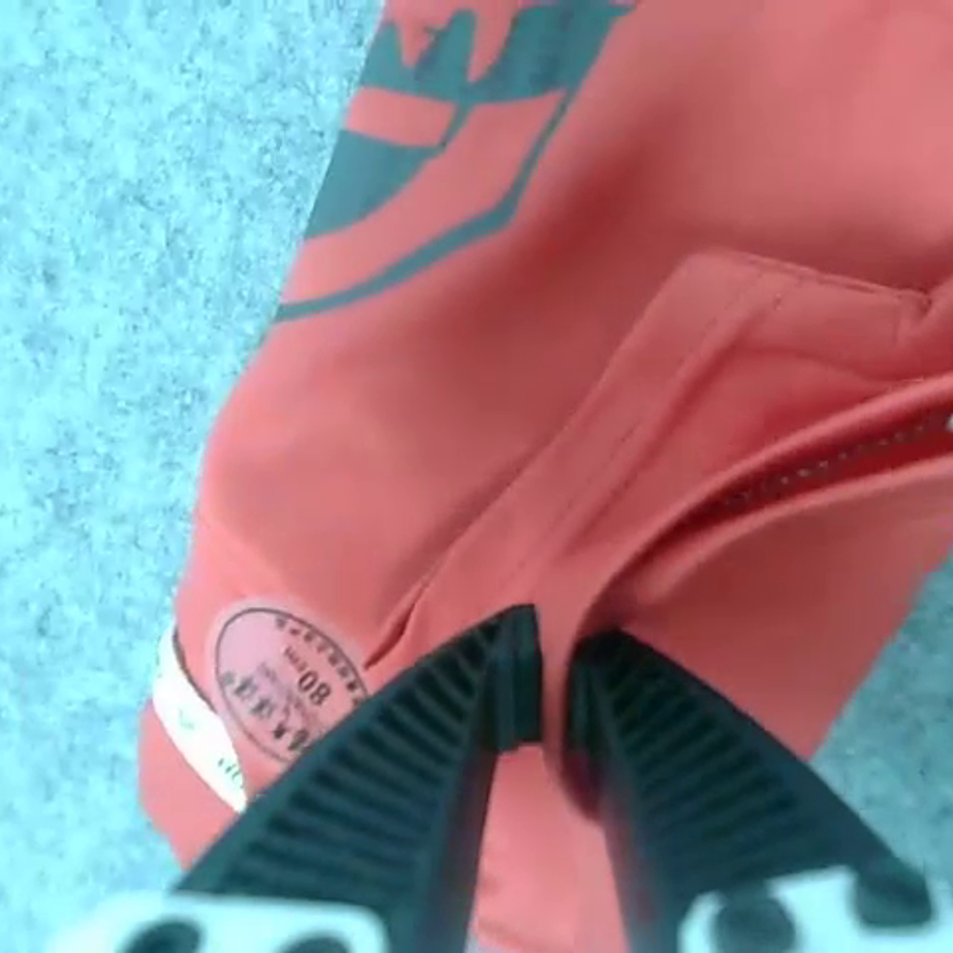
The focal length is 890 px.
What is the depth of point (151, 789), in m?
0.170
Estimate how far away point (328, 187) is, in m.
0.168
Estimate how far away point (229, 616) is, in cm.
16.2
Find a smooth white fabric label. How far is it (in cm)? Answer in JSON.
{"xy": [193, 725], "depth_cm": 16.4}
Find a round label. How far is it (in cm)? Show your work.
Location: (290, 683)
Edge pixels: (228, 715), (324, 635)
Apparent size = √((324 - 228)² + (715 - 635)²) = 125 px
True size ≈ 2.3 cm
Depth = focal length · true size / apparent size = 890 · 2.3 / 125 = 16.4 cm
